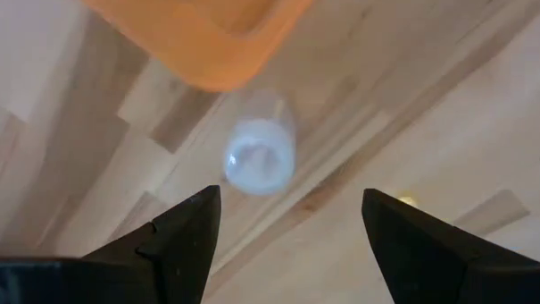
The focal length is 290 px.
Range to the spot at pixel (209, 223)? roughly 9.2 cm
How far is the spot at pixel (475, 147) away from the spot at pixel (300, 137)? roughly 11.2 cm
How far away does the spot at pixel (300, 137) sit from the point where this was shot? roughly 18.7 cm
